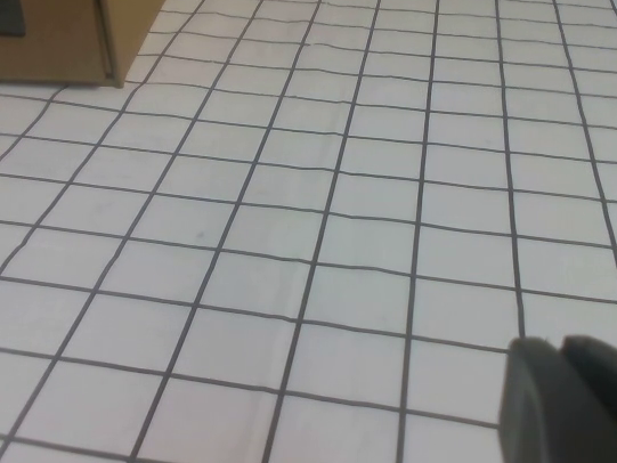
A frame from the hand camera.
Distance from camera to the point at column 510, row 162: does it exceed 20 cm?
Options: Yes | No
Yes
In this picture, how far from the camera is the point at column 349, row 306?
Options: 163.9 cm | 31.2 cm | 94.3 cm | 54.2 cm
31.2 cm
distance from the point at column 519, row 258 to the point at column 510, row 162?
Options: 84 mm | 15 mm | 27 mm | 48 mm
84 mm
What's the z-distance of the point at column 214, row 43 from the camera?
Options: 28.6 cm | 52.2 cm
52.2 cm
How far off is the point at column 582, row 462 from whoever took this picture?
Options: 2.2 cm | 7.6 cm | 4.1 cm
7.6 cm
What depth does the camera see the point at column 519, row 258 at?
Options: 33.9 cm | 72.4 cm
33.9 cm
